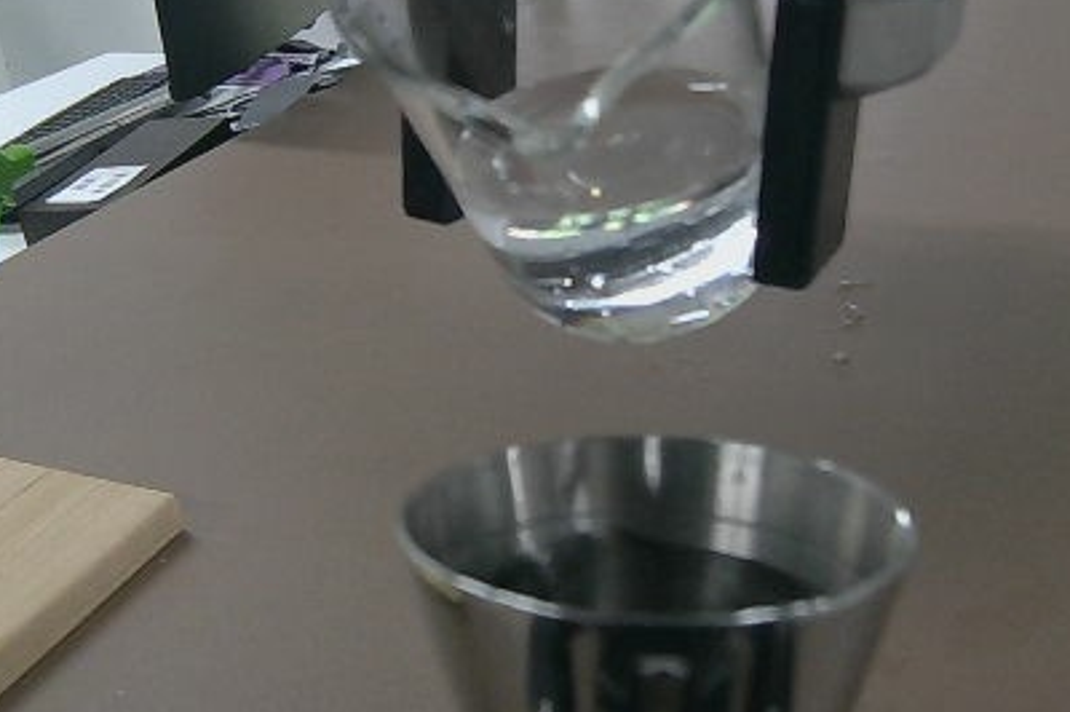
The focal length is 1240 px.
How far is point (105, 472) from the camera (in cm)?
53.1
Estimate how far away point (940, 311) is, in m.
0.588
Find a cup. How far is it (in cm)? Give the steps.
Position in the image: (581, 108)
Opposite edges: (362, 53), (766, 53)
Span in the image = 766 − 362 = 404 px
Physical span ≈ 4.8 cm
Depth = focal length × physical span ÷ span in the image = 1240 × 4.8 ÷ 404 = 14.7 cm
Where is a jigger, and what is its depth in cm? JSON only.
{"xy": [664, 710], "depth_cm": 12.0}
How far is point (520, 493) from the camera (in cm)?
18.2
